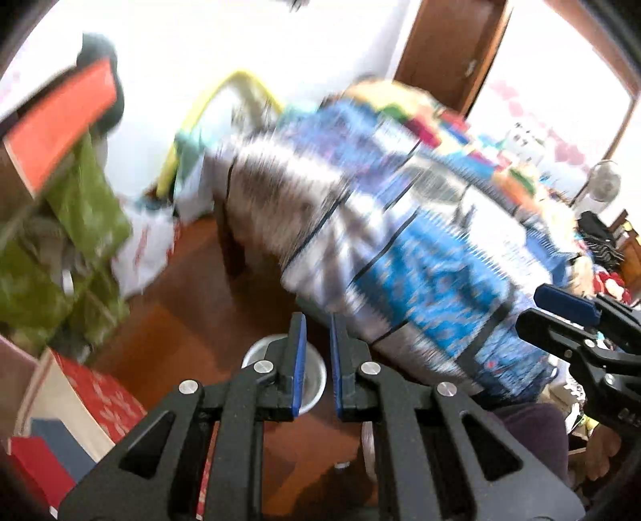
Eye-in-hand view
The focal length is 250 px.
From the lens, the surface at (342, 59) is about 57.6 inches away.
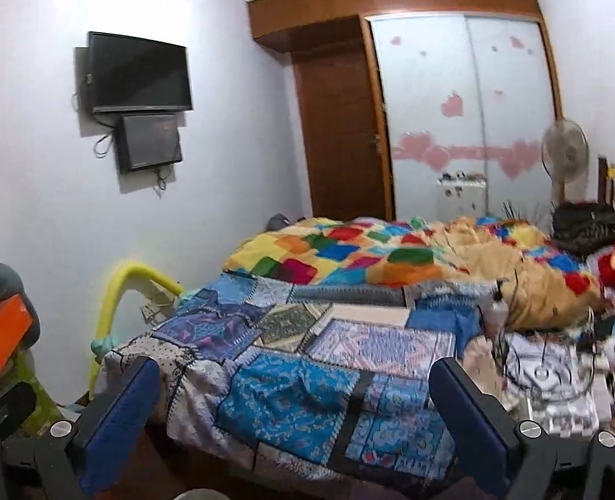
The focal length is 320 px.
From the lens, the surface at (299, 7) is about 87.6 inches away.
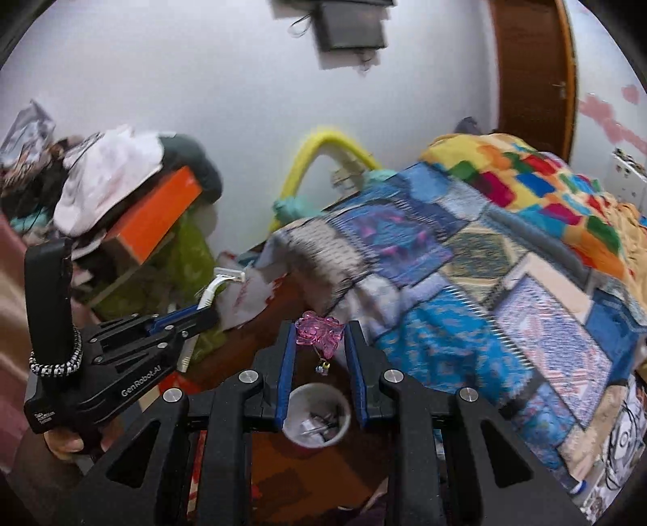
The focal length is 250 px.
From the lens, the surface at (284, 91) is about 36.9 inches away.
